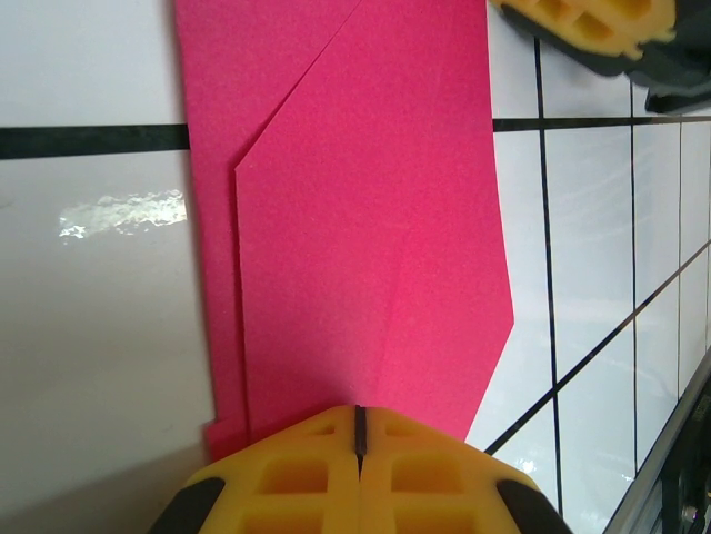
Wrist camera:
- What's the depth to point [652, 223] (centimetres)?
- 25.0 cm.
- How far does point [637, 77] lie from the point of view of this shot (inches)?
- 4.8 in.
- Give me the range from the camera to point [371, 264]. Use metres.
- 0.100 m.
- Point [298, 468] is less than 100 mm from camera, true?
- Yes.
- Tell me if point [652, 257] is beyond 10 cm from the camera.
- Yes.
